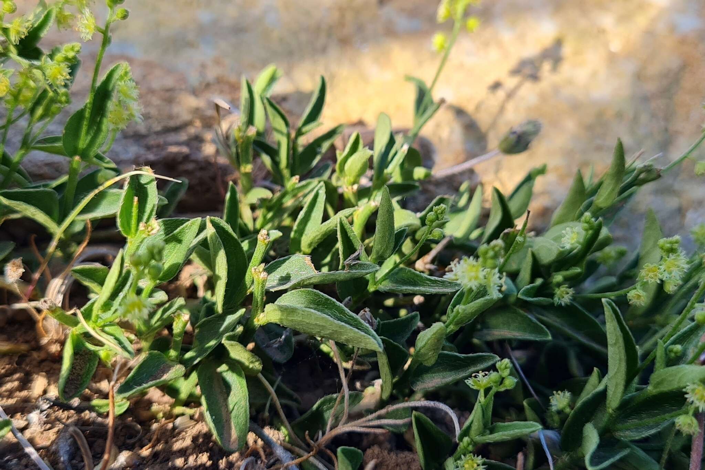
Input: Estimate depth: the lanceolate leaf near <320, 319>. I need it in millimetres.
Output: 152 mm
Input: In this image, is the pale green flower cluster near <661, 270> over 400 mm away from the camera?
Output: nope
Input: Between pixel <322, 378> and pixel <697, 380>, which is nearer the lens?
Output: pixel <697, 380>
